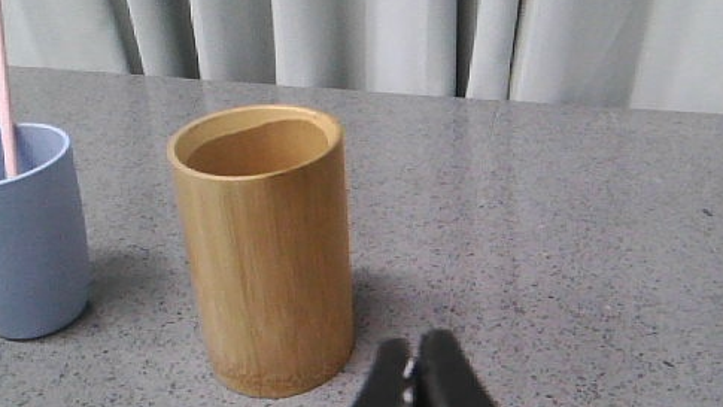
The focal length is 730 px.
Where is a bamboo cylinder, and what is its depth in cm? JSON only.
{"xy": [264, 245], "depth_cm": 32.5}
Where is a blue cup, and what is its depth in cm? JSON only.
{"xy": [14, 230], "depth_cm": 37.1}
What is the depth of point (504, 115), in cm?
68.5
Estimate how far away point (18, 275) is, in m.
0.386
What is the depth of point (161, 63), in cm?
78.3
